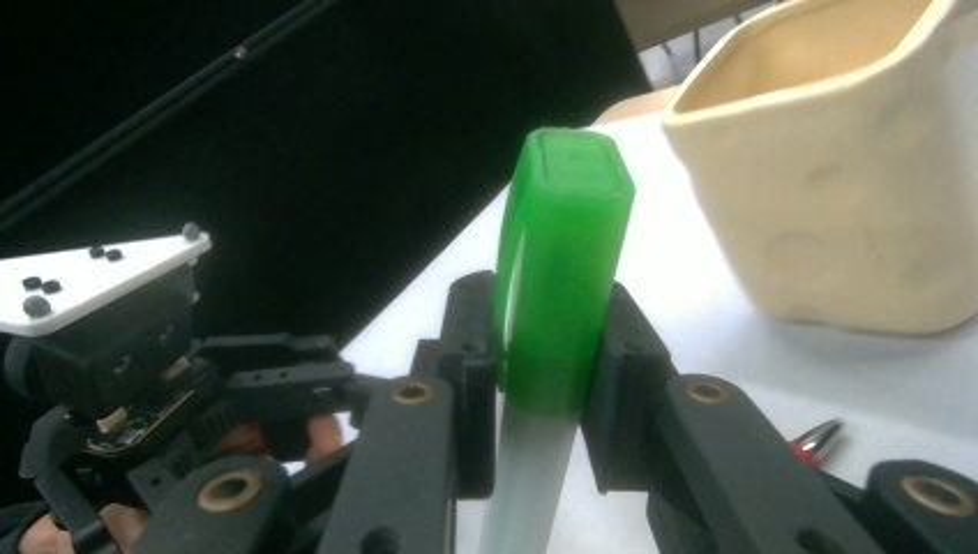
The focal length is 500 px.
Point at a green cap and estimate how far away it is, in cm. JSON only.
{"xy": [573, 190], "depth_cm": 7.1}
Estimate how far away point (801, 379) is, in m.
0.202
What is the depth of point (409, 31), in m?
1.304
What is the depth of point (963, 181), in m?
0.151
